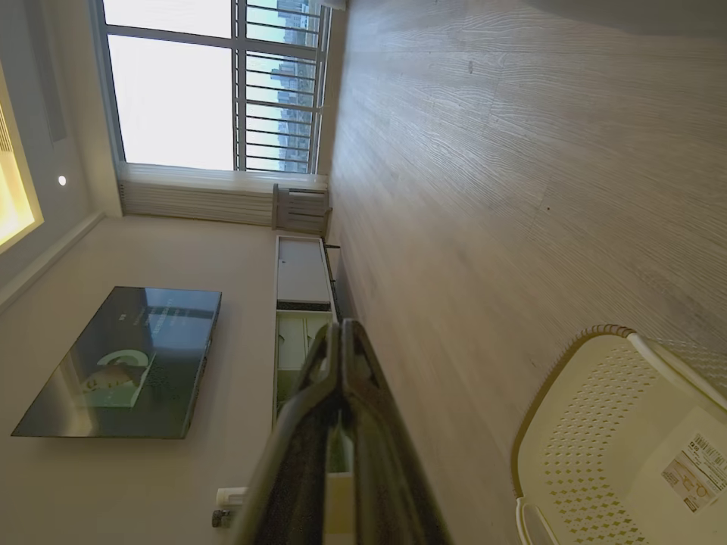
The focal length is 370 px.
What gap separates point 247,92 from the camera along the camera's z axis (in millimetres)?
3829

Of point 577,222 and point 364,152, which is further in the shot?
point 364,152

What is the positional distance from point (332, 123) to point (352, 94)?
94.5cm

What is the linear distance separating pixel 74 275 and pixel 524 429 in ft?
10.993

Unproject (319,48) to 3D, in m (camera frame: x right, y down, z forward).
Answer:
(-0.427, -2.199, 3.641)

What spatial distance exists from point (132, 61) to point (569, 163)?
453.4 cm

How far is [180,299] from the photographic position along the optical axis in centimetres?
247.8

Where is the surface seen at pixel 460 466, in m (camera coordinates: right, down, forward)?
(0.260, 0.527, 1.030)

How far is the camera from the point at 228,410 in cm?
188.6

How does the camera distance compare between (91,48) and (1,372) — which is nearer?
(1,372)

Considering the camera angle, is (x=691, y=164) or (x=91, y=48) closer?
(x=691, y=164)

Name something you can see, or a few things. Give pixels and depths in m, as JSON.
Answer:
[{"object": "wall screen", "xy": [126, 364], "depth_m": 1.922}, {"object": "basket", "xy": [650, 446], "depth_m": 0.494}]

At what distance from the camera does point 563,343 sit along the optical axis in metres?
0.681

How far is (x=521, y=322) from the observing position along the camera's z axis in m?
0.798

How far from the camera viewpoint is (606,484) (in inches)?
20.70

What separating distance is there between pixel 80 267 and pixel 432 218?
2997 millimetres

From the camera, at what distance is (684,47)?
0.482m

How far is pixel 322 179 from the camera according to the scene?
3904 millimetres
